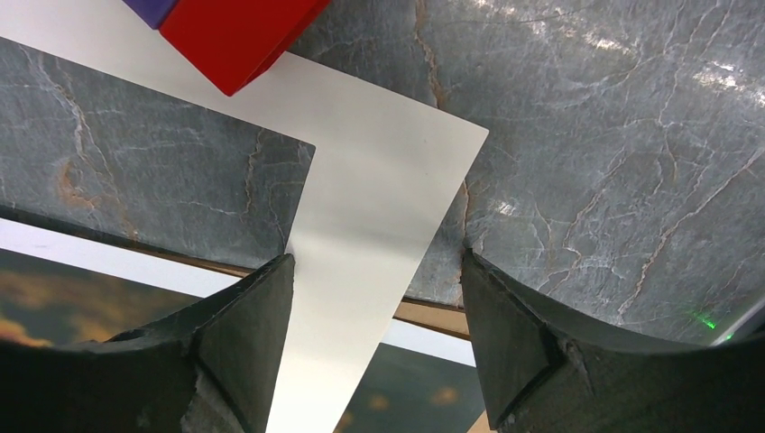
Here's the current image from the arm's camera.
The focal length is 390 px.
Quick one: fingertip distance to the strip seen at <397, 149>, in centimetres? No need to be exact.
5
